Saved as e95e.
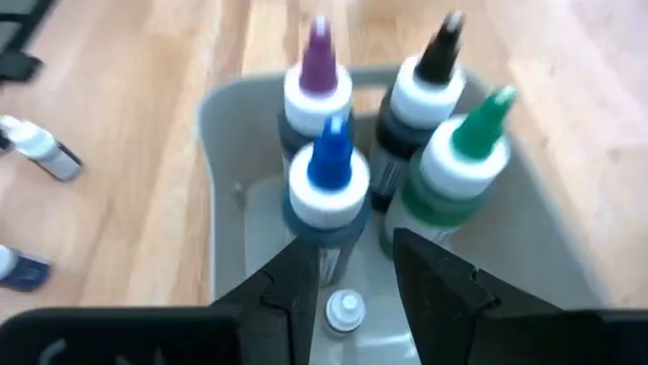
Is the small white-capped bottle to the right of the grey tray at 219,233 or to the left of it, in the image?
right

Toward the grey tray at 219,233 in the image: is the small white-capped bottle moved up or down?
up

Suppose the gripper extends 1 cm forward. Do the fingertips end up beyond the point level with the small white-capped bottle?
nope

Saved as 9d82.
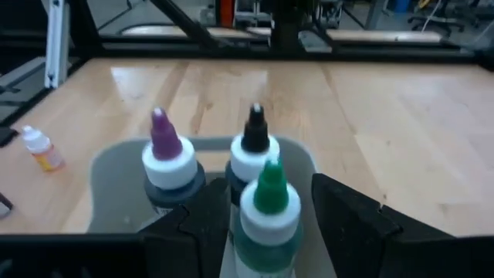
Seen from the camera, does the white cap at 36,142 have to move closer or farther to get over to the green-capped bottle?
closer

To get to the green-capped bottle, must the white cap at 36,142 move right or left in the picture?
right

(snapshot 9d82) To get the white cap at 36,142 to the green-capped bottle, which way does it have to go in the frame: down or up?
down

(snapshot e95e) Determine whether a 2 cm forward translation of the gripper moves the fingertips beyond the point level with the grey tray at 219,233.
nope

